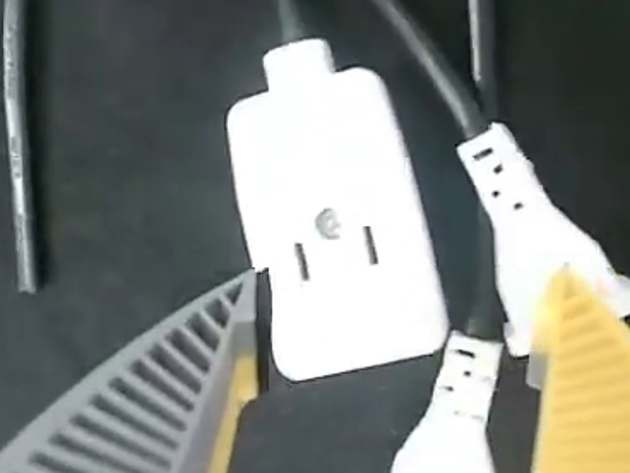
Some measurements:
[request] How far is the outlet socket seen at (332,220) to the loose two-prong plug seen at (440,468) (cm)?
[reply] 5.4 cm.
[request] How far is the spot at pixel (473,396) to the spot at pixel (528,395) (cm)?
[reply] 1.2 cm.
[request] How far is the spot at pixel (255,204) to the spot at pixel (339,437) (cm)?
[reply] 5.8 cm.
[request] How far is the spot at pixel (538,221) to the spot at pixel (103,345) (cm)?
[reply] 9.0 cm.
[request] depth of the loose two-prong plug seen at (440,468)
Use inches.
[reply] 5.8 in.
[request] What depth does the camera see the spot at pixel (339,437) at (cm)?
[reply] 16.0 cm.
